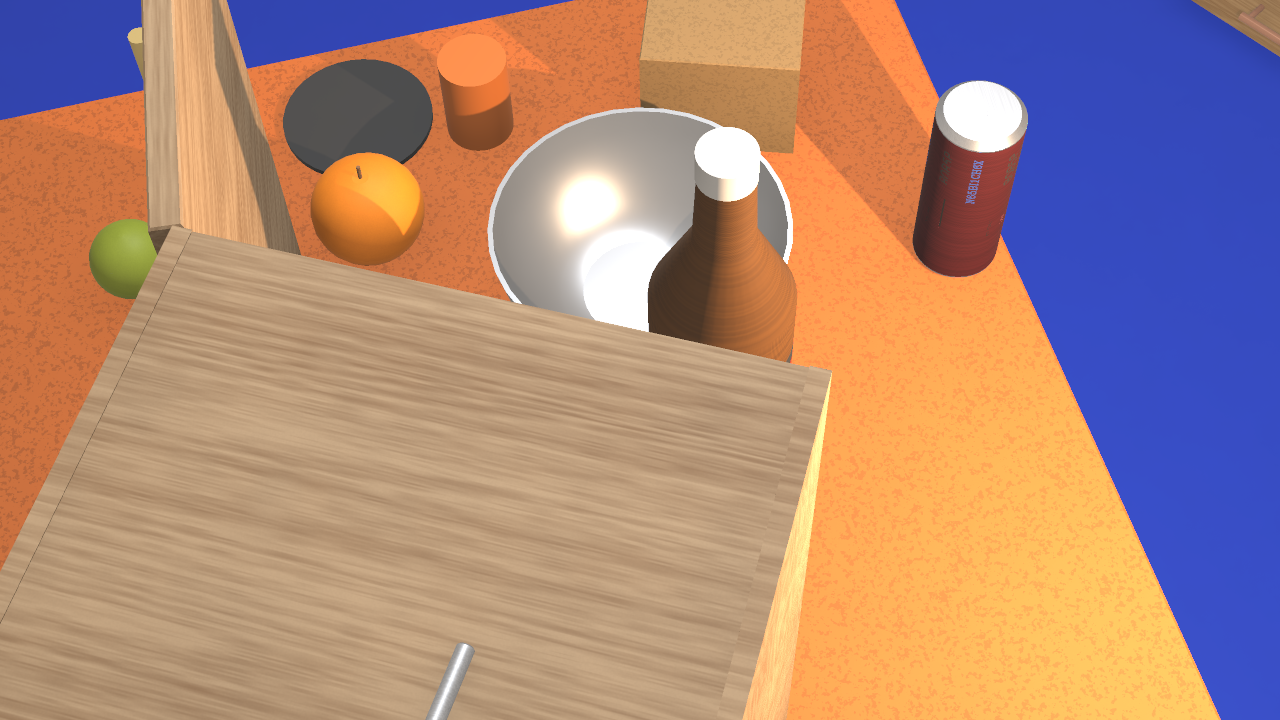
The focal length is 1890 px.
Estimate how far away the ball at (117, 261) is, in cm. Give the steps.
True size ≈ 4.7 cm
Edges: (104, 289), (138, 220)
Apparent size = sqrt((138 - 104)^2 + (289 - 220)^2) = 77 px
Depth = focal length * true size / apparent size = 1890 * 4.7 / 77 = 115.4 cm
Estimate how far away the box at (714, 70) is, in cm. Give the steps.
True size ≈ 10.0 cm
Edges: (639, 64), (799, 77)
Apparent size = sqrt((799 - 639)^2 + (77 - 64)^2) = 161 px
Depth = focal length * true size / apparent size = 1890 * 10.0 / 161 = 117.4 cm
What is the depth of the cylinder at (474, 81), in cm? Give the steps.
True size ≈ 7.7 cm
Edges: (467, 34), (486, 149)
Apparent size = sqrt((486 - 467)^2 + (149 - 34)^2) = 117 px
Depth = focal length * true size / apparent size = 1890 * 7.7 / 117 = 124.4 cm
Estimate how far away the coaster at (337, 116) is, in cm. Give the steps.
True size ≈ 9.9 cm
Edges: (283, 122), (431, 106)
Apparent size = sqrt((431 - 283)^2 + (122 - 106)^2) = 149 px
Depth = focal length * true size / apparent size = 1890 * 9.9 / 149 = 125.6 cm
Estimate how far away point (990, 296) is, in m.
1.178
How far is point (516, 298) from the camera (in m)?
1.098
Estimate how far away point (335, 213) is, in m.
1.151
